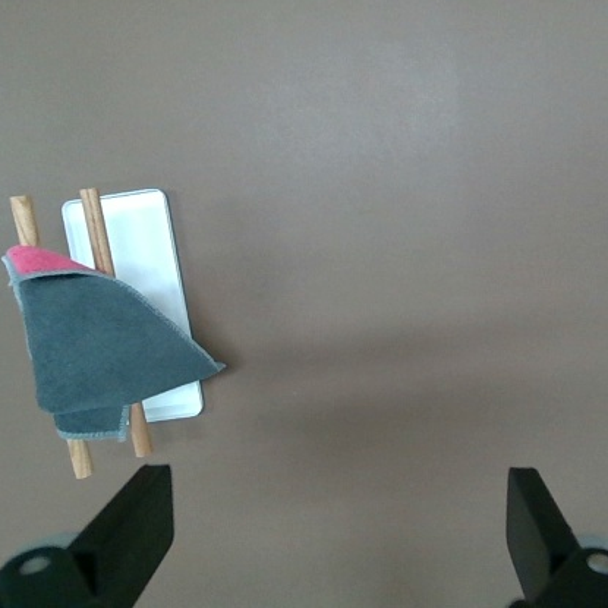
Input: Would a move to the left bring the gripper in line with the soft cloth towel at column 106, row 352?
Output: yes
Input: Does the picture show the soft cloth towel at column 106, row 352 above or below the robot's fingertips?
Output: above
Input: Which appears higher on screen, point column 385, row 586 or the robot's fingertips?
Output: the robot's fingertips
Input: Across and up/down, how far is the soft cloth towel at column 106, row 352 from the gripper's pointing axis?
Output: left 0.220 m, then down 0.040 m
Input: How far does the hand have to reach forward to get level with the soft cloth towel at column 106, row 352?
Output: around 0.308 m
